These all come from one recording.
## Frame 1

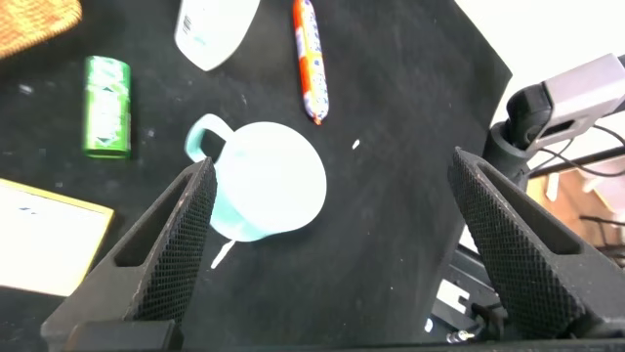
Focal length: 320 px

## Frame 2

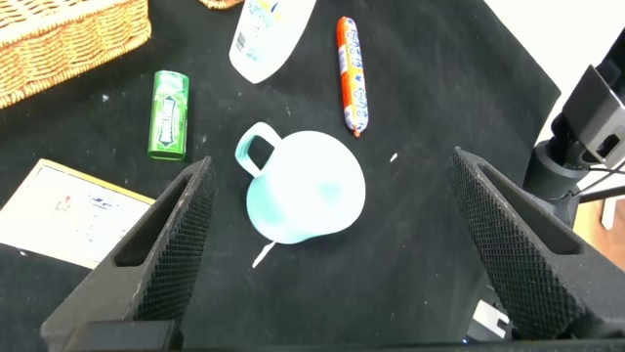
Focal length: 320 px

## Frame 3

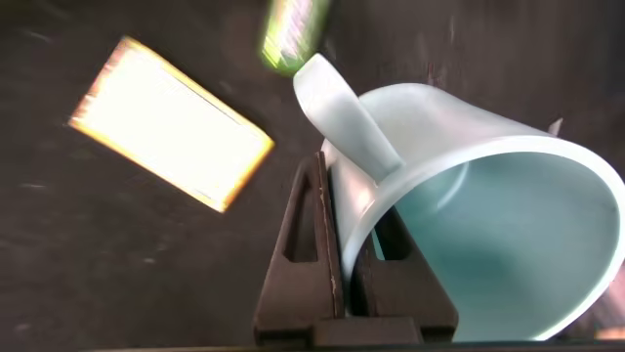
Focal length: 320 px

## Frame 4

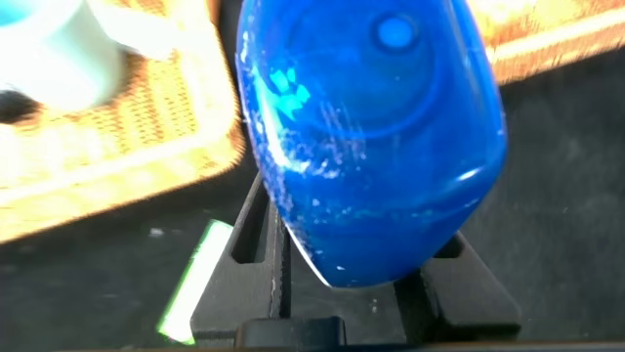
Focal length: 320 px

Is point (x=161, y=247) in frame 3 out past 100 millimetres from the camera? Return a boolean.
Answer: True
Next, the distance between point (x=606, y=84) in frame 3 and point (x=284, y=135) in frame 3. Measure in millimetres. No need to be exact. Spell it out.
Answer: Three hundred sixteen millimetres.
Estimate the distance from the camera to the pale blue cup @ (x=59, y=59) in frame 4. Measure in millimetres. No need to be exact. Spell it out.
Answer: One hundred ninety-six millimetres.
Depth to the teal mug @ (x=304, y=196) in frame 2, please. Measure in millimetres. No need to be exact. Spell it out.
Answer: Two hundred twenty-four millimetres.
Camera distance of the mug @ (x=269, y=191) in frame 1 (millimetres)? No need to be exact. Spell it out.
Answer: Two hundred thirteen millimetres.
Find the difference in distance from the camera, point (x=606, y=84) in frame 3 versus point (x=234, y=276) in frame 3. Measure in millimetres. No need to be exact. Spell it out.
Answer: Sixty-one millimetres.
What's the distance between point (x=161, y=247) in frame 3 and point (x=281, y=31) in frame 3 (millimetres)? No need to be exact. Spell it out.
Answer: One hundred sixty-nine millimetres.
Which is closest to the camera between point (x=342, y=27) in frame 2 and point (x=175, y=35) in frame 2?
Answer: Point (x=175, y=35) in frame 2.
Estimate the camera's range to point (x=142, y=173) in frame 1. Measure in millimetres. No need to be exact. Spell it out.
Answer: Two hundred sixty-one millimetres.
